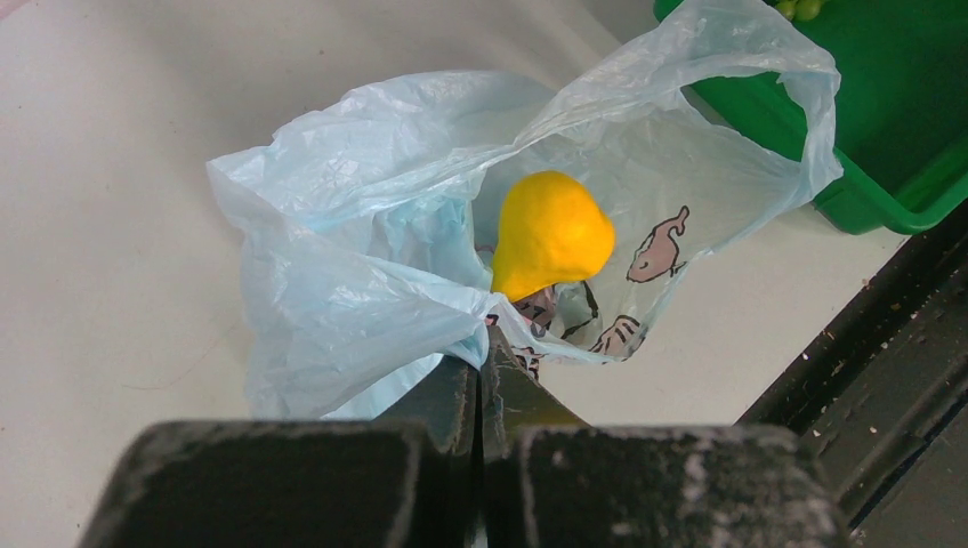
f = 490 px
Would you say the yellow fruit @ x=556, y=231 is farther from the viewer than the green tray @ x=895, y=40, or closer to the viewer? closer
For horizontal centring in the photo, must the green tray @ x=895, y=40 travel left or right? left
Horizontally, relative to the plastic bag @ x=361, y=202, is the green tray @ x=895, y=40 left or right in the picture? right
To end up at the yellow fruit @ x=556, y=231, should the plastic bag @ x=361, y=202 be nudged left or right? right
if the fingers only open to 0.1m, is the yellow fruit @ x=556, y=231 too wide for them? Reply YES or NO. NO
